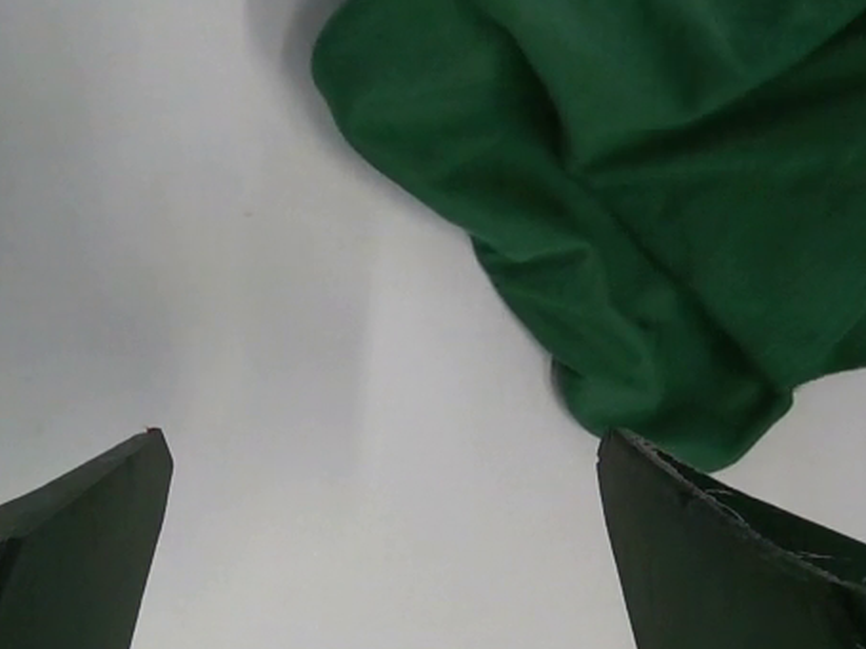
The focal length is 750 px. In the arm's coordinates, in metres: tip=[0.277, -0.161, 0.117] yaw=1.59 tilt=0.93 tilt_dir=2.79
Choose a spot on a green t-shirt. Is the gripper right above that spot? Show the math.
Green t-shirt: pixel (697, 120)
Spot straight below the gripper: (243, 406)
Error right in the image ≈ 0.143 m
Error up in the image ≈ 0.095 m
Image right, in the arm's axes = (cos(yaw), sin(yaw)) = (cos(1.59), sin(1.59)) = (-0.019, 1.000)
Image up, in the arm's axes = (-sin(yaw), cos(yaw)) = (-1.000, -0.019)
Move = error right * image right + error up * image up = 0.143 * (-0.019, 1.000) + 0.095 * (-1.000, -0.019) = (-0.098, 0.141) m
New position = tip + move = (0.277, -0.161) + (-0.098, 0.141) = (0.179, -0.020) m
Length of the move = sqrt((-0.098)^2 + 0.141^2) = 0.172 m
Lined up (within 0.02 m)? 0.172 >= 0.02, so no
